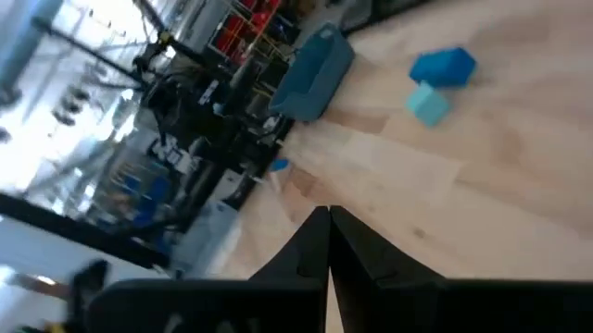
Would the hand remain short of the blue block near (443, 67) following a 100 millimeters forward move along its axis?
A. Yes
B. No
A
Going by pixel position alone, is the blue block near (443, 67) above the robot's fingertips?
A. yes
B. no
A
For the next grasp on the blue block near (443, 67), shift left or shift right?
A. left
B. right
B
